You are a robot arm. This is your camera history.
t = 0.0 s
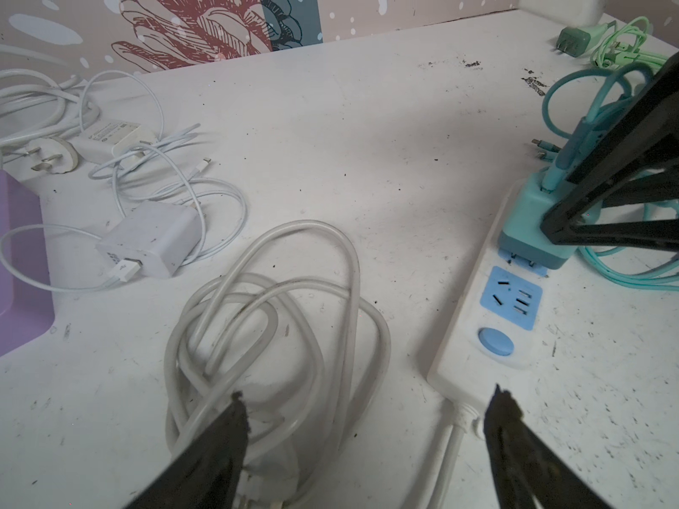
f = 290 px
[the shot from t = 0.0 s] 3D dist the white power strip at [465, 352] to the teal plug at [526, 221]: 8.3 cm
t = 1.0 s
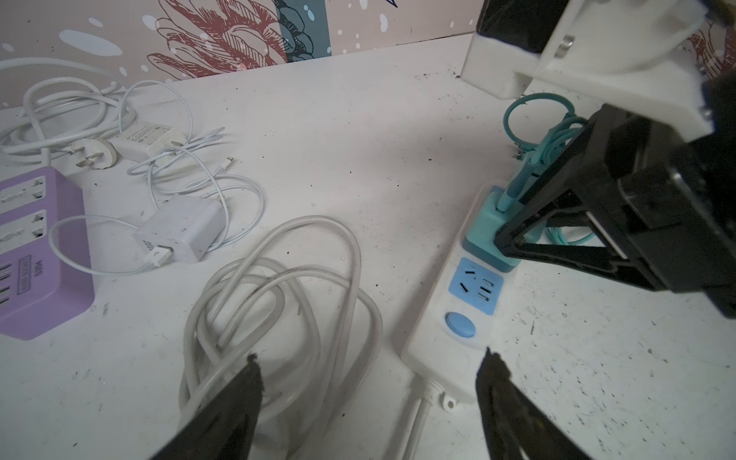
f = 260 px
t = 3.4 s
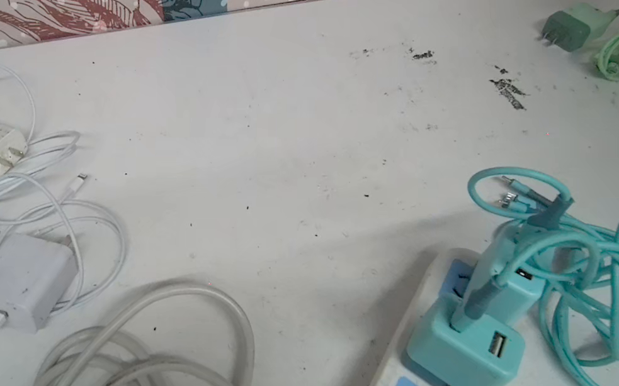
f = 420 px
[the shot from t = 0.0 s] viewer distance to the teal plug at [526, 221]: 16.5 cm
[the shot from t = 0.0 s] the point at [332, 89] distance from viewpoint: 38.3 cm
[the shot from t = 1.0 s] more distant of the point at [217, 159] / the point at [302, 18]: The point at [302, 18]
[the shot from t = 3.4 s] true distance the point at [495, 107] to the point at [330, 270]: 25.6 cm
